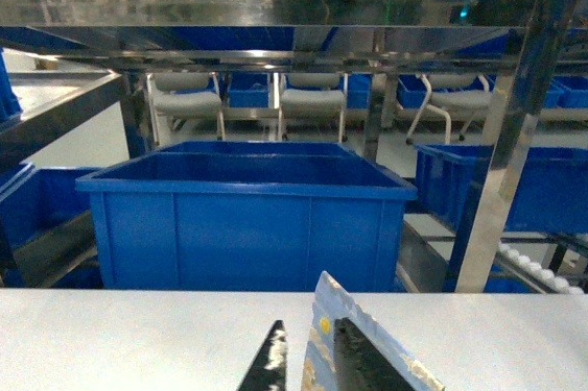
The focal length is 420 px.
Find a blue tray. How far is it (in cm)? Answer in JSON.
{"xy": [196, 221], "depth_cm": 59.6}
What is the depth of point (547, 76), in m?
0.420
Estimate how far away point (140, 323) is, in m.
0.504
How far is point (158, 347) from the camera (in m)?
0.470
